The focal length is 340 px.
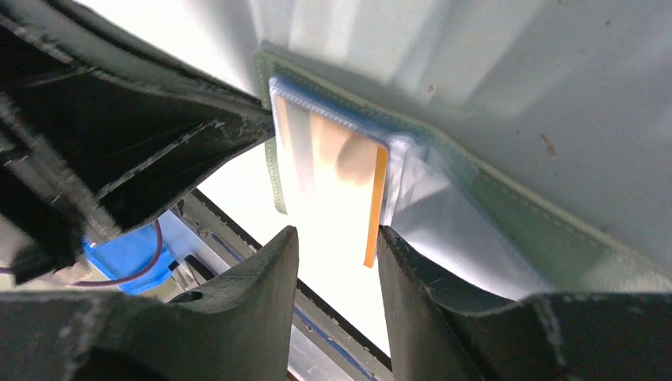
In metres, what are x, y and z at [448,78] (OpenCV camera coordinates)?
(0.032, -0.033, 0.098)

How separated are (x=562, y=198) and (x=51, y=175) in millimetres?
144

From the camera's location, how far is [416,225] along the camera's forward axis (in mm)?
145

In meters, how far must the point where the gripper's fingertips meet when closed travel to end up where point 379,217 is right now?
0.020

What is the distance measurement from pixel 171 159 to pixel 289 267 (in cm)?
6.2

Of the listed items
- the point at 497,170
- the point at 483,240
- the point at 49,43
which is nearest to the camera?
the point at 49,43

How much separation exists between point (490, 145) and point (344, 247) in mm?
114

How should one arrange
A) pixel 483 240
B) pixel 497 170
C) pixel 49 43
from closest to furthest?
pixel 49 43, pixel 497 170, pixel 483 240

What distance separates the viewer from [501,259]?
0.128 metres

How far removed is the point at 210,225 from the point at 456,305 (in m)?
0.350

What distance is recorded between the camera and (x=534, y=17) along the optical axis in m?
0.076

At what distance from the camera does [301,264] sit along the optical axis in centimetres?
27.5

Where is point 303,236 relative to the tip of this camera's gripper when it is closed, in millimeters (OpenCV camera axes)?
(-24, 13, 82)

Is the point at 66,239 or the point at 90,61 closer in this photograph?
the point at 90,61

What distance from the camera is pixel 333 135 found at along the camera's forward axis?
0.135 m

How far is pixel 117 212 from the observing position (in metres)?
0.123

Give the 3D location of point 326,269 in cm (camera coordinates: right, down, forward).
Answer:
(-0.9, 5.6, 24.6)

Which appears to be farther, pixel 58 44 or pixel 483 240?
pixel 483 240

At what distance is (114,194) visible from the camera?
12.3 centimetres

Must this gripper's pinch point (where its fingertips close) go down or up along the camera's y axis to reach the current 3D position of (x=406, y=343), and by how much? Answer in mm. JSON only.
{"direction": "down", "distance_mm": 23}

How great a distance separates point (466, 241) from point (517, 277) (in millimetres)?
23

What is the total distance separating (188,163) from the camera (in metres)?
0.137

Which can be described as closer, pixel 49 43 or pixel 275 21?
pixel 49 43

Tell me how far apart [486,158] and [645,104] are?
4.0 cm

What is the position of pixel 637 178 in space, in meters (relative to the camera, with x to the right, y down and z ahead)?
(0.074, -0.003, 0.083)

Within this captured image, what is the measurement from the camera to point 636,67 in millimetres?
70

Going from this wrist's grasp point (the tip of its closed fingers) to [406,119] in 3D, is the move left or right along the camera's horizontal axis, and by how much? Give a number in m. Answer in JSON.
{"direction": "right", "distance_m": 0.024}
